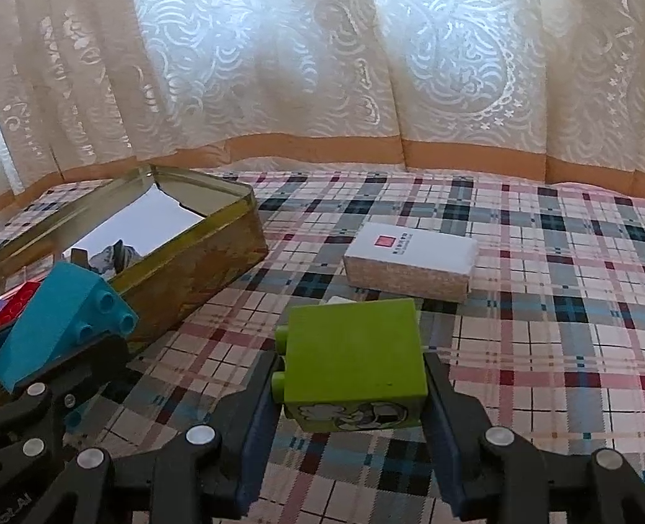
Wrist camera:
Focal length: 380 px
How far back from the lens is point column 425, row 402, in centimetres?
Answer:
9.4 centimetres
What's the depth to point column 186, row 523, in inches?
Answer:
2.0 inches
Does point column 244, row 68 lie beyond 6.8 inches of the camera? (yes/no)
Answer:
yes
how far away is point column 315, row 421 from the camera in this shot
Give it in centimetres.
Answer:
10.4 centimetres
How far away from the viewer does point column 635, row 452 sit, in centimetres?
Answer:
11.4 centimetres
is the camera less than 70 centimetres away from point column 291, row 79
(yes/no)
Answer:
yes
